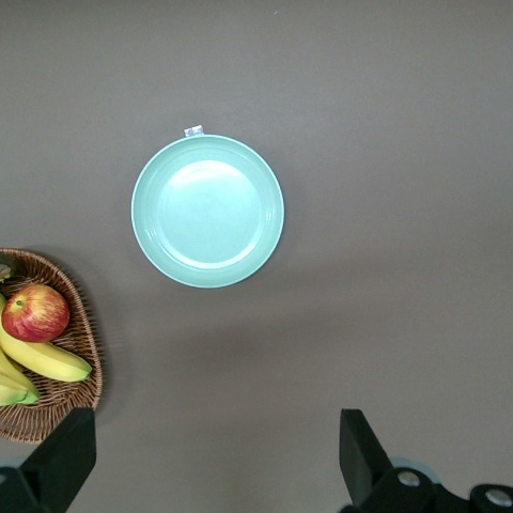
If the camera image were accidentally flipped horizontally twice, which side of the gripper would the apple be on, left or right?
left

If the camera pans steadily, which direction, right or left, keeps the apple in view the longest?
left

